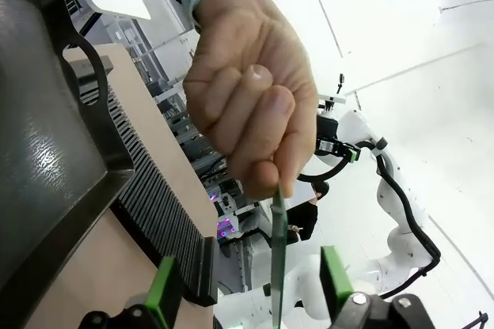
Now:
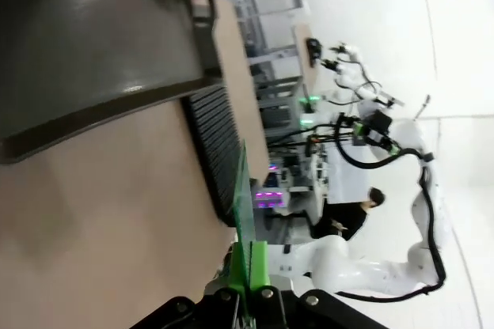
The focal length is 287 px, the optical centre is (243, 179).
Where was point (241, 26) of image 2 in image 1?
[139, 66]
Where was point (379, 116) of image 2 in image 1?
[323, 123]
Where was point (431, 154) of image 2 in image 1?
[383, 140]
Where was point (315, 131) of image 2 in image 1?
hidden
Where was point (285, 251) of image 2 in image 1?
[266, 294]
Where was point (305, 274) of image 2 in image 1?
[296, 305]
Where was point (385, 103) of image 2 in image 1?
[323, 105]
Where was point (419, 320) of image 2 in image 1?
hidden
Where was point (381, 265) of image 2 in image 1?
[369, 267]
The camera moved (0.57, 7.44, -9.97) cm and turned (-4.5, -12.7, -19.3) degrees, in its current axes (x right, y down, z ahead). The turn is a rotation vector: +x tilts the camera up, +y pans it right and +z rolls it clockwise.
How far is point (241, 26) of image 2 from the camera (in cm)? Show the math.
Match in image 1: (139, 66)
Lens distortion: too large to triangulate
Depth ≈ 339.3 cm
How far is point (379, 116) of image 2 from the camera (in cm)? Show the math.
Match in image 1: (323, 123)
Lens distortion: too large to triangulate
Depth ≈ 66.5 cm
